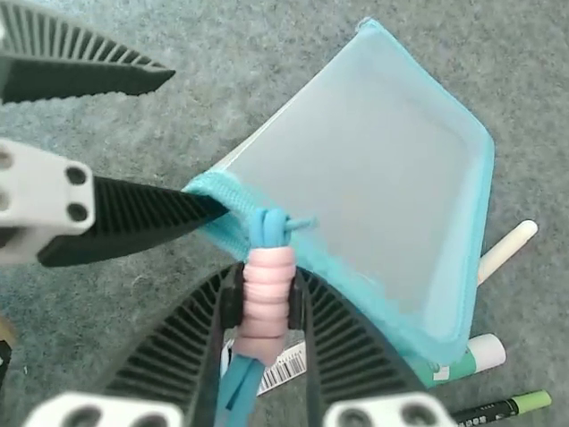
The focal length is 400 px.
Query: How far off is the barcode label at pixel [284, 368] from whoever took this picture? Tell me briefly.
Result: Maybe 0.233 meters.
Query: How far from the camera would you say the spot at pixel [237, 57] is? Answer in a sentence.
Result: The depth is 0.291 meters.
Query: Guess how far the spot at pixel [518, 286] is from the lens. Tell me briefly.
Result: Looks like 0.273 meters.
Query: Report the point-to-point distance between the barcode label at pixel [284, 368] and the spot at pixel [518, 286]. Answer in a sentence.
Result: I'd say 0.169 meters.
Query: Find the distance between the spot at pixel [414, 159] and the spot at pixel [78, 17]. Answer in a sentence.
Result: It comes to 0.250 meters.
